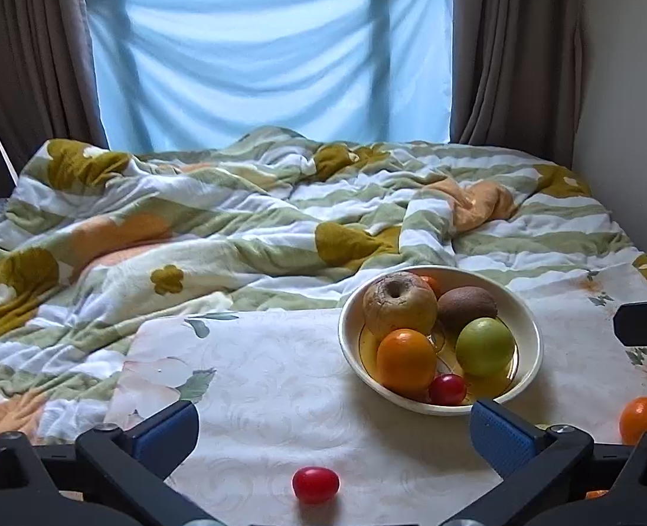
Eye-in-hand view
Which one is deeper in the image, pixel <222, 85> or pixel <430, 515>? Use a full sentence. Looking at pixel <430, 515> and pixel <222, 85>, the one further back is pixel <222, 85>.
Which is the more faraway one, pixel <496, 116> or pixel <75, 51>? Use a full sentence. In this photo, of pixel <496, 116> and pixel <75, 51>, the more distant one is pixel <496, 116>.
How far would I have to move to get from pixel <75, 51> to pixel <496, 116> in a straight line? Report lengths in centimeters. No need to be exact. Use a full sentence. distance from pixel <75, 51> to pixel <496, 116> is roughly 143 cm
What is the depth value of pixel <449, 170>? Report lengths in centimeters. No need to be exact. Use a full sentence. Along the camera's viewing axis, pixel <449, 170> is 120 cm out.
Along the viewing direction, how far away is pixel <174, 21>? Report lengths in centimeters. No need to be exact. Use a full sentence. Pixel <174, 21> appears at a camera distance of 132 cm.
